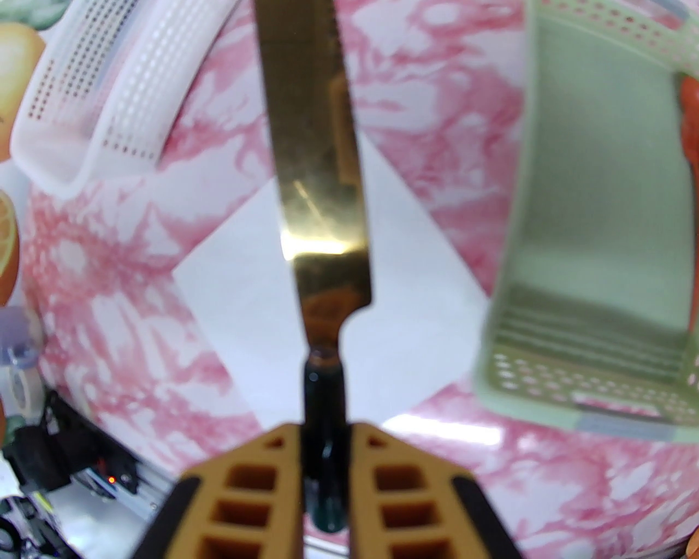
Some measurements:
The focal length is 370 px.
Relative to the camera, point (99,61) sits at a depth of 34.6 centimetres.
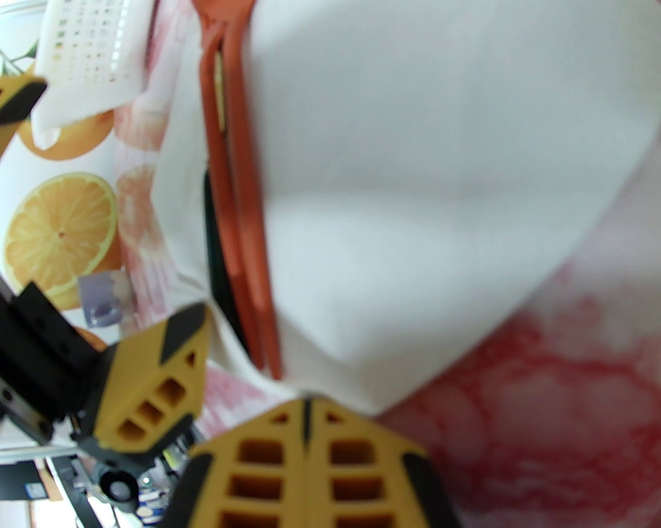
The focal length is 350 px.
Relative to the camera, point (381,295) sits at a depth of 7.5 centimetres.
